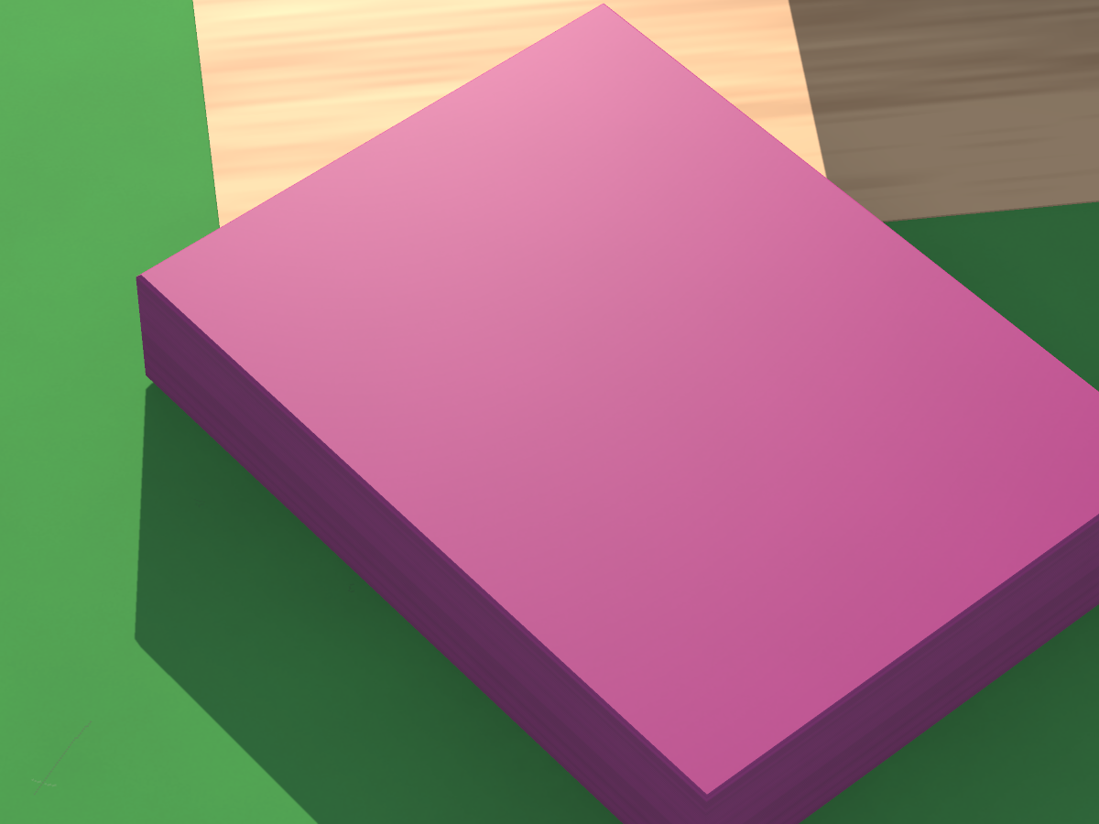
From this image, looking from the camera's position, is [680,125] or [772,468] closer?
[772,468]

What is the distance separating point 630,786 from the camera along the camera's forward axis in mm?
710

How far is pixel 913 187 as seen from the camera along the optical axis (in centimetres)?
83.2

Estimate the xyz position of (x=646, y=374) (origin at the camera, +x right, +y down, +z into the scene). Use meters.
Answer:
(0.019, -0.007, 0.754)

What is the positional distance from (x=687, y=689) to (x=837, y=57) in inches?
8.09

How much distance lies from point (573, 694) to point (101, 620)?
0.102m

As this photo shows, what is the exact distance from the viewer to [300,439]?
74.8 centimetres

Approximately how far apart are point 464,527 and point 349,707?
4.2 centimetres

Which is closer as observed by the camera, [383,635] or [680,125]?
[383,635]

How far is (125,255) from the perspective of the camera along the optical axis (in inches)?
32.17

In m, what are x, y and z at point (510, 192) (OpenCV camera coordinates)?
(-0.008, -0.044, 0.787)

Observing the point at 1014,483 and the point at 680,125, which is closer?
the point at 1014,483

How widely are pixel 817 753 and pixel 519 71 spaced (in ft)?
0.580

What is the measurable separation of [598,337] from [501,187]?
0.045m

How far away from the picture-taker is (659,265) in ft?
2.538

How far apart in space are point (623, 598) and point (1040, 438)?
90mm

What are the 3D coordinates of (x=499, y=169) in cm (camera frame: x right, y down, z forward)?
(-1.0, -4.9, 79.1)

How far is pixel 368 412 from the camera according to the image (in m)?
0.747

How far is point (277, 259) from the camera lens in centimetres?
77.4

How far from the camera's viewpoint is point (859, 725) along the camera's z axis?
28.08 inches

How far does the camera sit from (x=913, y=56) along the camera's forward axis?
85.9 centimetres
